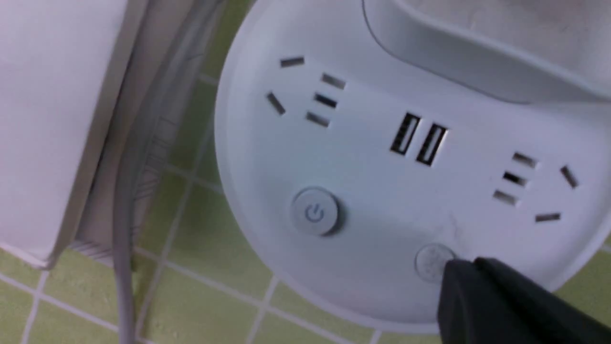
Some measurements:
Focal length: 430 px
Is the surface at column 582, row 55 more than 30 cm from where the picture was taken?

No

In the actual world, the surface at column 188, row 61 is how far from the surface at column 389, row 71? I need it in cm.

8.0

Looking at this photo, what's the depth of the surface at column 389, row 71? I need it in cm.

13.2

